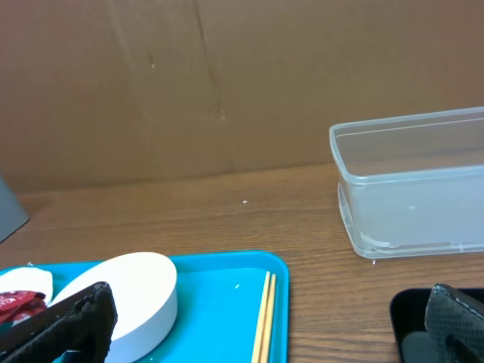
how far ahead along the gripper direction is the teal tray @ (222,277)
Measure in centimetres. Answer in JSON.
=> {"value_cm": 22.3}
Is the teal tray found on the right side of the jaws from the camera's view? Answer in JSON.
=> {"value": false}
